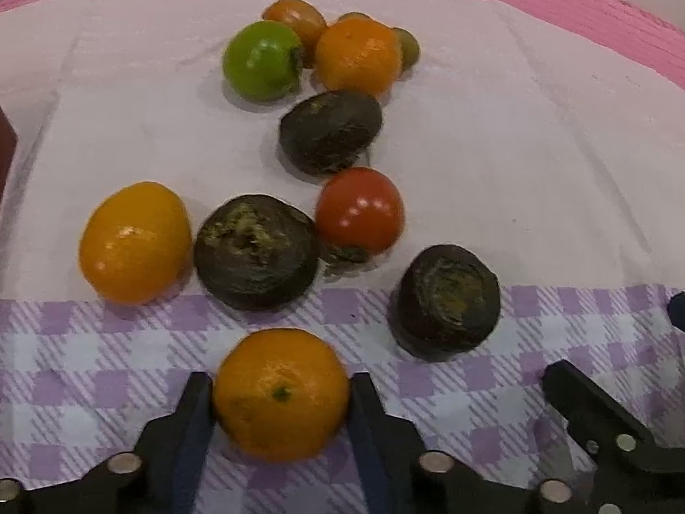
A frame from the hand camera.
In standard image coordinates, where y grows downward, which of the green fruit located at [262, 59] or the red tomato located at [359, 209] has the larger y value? the red tomato
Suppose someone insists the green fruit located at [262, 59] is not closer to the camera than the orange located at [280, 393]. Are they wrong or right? right
